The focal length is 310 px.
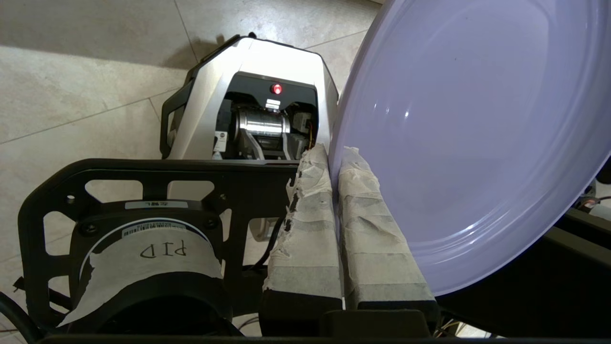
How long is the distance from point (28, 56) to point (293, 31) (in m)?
0.77

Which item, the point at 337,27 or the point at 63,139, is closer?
the point at 63,139

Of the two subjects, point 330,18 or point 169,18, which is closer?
point 169,18

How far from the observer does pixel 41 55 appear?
2.701ft

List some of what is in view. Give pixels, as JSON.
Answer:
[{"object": "plate", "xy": [467, 143]}]

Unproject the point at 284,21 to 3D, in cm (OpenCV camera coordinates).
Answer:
(-7.6, -53.2, 105.6)

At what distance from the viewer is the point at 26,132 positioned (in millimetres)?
873

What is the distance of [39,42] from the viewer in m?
0.81

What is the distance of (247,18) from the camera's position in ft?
3.29

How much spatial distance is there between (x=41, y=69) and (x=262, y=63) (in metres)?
0.60

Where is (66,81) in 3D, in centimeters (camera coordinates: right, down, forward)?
(-67.9, -27.1, 86.9)

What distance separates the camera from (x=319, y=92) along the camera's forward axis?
0.95 metres

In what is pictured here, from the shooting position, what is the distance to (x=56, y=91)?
34.09 inches

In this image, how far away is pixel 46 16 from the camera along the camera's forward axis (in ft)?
2.61

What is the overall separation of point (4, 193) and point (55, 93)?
0.34m

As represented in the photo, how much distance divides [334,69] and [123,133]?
78.3 cm

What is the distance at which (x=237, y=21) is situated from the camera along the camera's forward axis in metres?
1.00

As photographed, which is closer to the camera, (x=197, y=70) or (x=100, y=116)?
(x=197, y=70)
